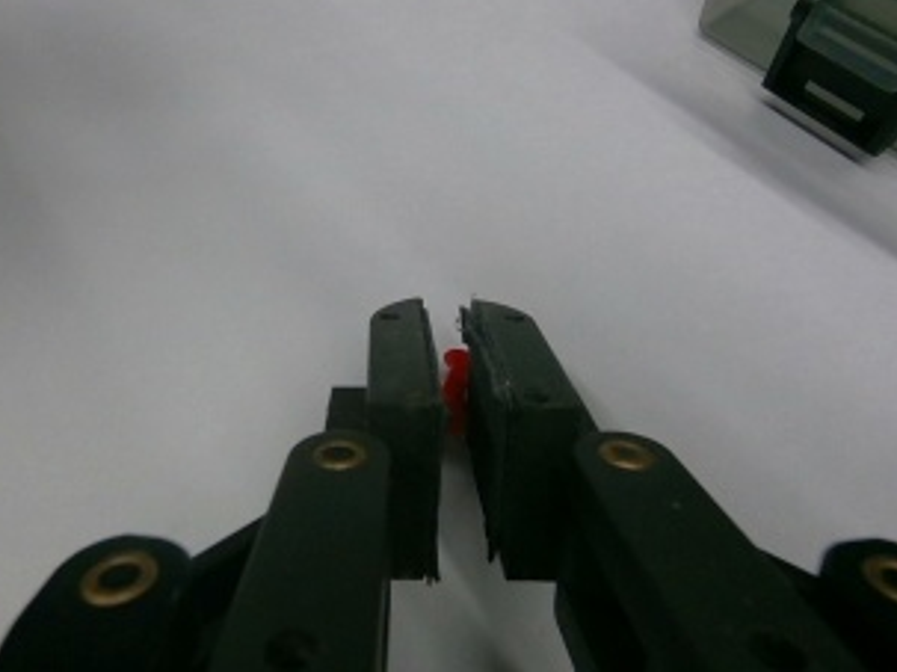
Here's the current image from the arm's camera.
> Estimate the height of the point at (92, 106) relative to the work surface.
0 millimetres.
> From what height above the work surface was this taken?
109 millimetres.
